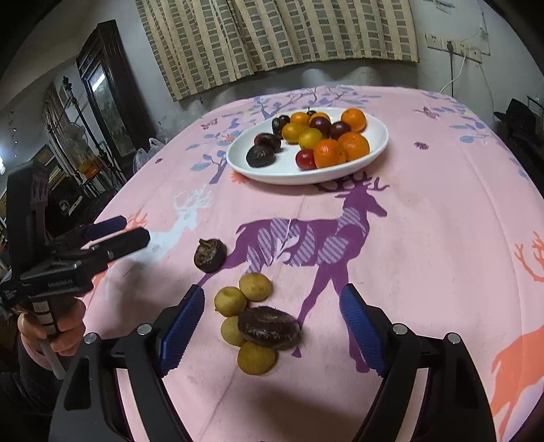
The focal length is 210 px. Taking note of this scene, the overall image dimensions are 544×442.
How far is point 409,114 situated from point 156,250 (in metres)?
0.54

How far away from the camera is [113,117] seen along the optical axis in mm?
1129

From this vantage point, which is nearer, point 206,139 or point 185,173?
point 185,173

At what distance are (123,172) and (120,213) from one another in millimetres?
1765

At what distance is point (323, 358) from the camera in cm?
12.6

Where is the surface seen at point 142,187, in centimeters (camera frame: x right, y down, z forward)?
(-30.3, -10.2, 41.2)

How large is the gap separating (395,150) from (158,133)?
176.1 cm

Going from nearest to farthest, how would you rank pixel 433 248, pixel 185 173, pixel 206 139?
pixel 433 248, pixel 185 173, pixel 206 139

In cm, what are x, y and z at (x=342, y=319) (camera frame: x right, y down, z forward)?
(5.1, 6.5, 14.1)

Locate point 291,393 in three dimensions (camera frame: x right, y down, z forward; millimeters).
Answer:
(13, 112, 113)

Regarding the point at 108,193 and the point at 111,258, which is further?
the point at 108,193

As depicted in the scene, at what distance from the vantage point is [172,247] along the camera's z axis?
25.2 centimetres

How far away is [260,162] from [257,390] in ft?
0.91

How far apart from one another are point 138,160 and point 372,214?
1.38 metres

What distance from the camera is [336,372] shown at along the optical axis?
116 millimetres

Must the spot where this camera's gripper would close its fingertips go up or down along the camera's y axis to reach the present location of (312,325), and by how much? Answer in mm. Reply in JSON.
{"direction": "down", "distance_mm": 34}

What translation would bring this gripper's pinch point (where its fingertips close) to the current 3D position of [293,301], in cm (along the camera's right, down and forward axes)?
(1.6, 2.0, 3.4)

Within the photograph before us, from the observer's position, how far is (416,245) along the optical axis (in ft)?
0.52

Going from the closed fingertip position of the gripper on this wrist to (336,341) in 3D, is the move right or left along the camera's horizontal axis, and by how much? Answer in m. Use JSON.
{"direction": "right", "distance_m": 0.045}

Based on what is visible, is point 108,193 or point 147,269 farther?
point 108,193

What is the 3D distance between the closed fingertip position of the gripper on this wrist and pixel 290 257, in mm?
66

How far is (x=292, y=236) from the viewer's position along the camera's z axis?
0.21 metres

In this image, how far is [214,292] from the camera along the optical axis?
0.19m

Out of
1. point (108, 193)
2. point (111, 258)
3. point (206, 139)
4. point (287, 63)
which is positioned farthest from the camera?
point (108, 193)

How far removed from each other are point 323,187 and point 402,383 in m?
0.23

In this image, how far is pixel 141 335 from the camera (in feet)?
0.21

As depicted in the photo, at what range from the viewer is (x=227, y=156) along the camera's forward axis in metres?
0.30
